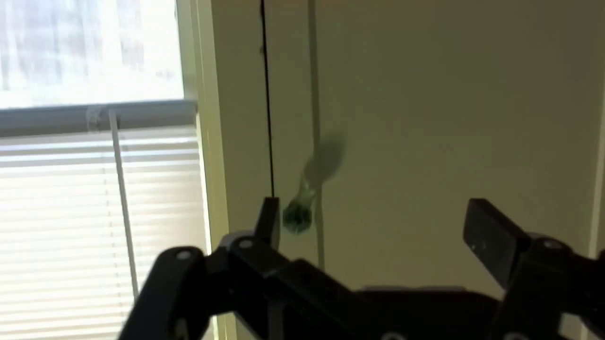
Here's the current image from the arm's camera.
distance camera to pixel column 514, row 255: 12.4 centimetres
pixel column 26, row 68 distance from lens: 64.1 centimetres
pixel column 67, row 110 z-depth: 63.9 centimetres
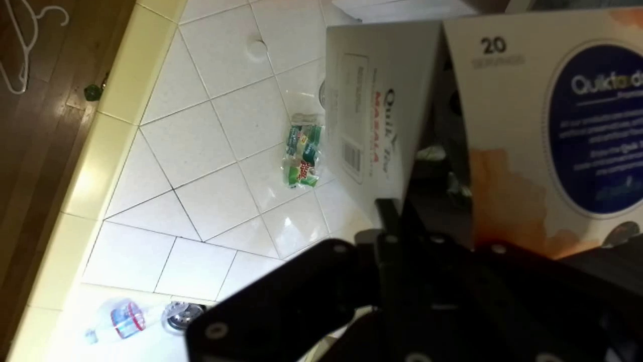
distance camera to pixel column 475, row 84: 12.4 centimetres
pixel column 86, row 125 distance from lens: 134.7 centimetres
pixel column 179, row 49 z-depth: 52.7 centimetres
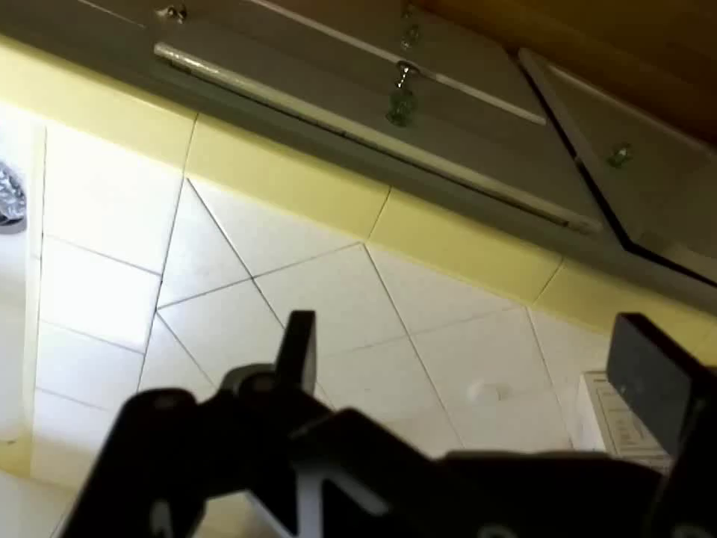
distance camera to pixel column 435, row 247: 45.4 centimetres
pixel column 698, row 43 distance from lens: 117.6 centimetres
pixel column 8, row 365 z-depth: 75.5 centimetres
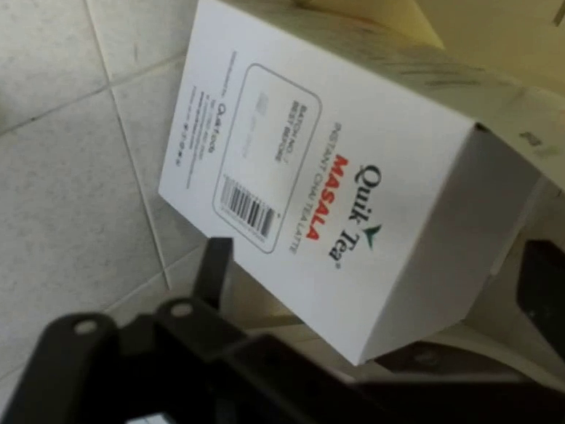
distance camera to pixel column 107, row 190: 23.9 centimetres
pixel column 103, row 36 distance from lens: 20.3 centimetres
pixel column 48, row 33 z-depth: 18.8 centimetres
